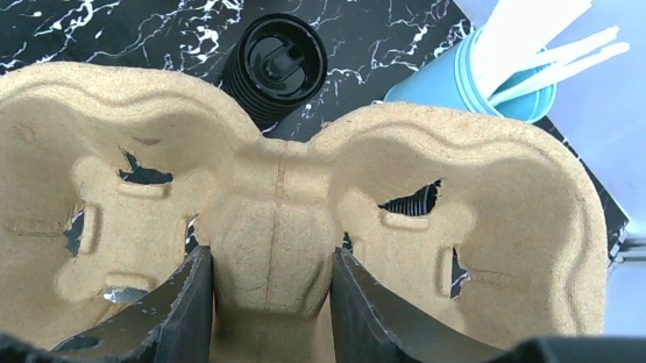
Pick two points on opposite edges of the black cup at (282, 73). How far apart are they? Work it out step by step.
Actual size ≈ 8.4 cm
Opposite edges: (244, 34), (307, 99)
Size in pixels = √((307 − 244)² + (99 − 34)²) = 91 px
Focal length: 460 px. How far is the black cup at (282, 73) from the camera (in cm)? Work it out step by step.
Distance = focal length × actual size / size in pixels = 460 × 8.4 / 91 = 42.5 cm
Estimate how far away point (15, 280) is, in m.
0.15
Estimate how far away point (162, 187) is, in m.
0.18
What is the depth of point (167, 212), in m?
0.18
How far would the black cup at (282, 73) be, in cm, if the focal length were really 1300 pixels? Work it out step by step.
Distance = focal length × actual size / size in pixels = 1300 × 8.4 / 91 = 120.0 cm
